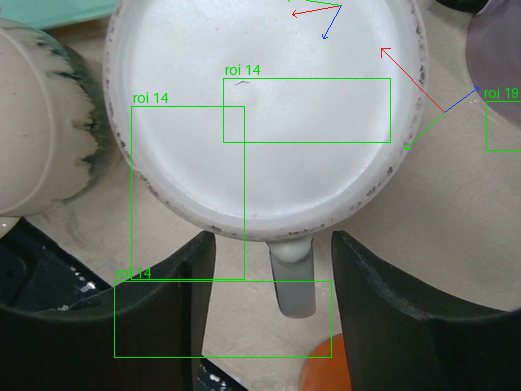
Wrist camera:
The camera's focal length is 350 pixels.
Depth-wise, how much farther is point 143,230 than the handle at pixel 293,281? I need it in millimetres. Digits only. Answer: 107
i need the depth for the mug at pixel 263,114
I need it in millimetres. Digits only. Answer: 111
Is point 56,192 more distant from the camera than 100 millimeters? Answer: yes
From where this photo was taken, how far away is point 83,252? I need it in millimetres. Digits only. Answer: 253
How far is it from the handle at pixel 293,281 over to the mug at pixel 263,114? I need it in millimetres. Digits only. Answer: 64
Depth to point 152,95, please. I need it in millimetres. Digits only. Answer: 115
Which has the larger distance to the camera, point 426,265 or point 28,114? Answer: point 426,265
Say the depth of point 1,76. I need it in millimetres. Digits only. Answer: 153
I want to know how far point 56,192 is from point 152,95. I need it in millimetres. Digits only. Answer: 102
